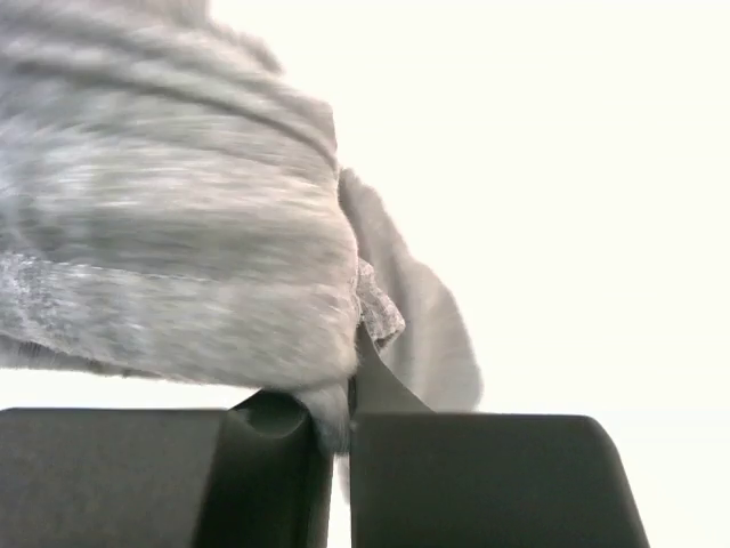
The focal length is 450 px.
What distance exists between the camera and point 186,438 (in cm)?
3.2

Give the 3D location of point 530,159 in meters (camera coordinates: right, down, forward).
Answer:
(0.147, -0.108, 0.394)

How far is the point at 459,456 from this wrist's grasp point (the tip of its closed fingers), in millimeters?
118

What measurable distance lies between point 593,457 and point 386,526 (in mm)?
16

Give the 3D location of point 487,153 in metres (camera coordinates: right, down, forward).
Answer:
(0.111, -0.115, 0.403)

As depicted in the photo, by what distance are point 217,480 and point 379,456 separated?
0.012 meters

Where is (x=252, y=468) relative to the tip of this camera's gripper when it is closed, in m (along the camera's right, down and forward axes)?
(-0.005, 0.001, -0.107)

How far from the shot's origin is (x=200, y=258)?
0.091 metres

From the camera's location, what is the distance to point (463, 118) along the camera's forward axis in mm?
416

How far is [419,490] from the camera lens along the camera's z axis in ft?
0.099

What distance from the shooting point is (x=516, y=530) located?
2.9 centimetres

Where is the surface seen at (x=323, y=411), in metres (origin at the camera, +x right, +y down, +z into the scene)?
(-0.007, 0.023, 0.080)

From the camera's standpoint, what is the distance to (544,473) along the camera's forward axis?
0.101 ft

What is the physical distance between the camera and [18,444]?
32mm

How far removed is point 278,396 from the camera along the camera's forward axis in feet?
0.278

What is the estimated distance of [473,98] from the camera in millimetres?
420
